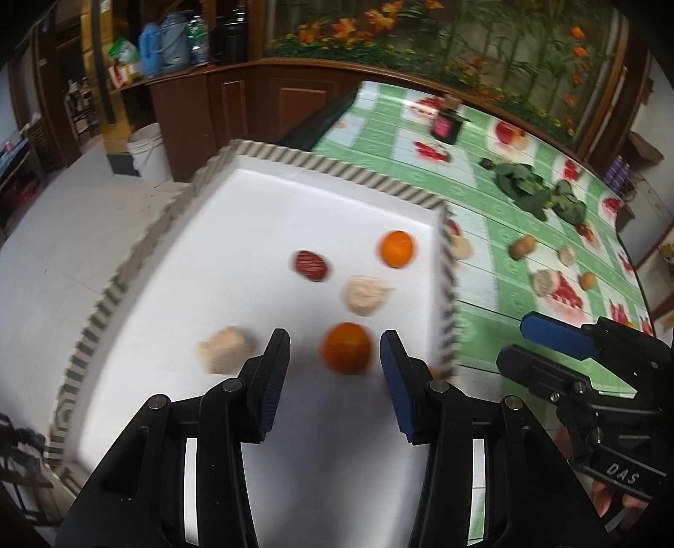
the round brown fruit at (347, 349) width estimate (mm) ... 29
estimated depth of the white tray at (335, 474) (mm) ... 120
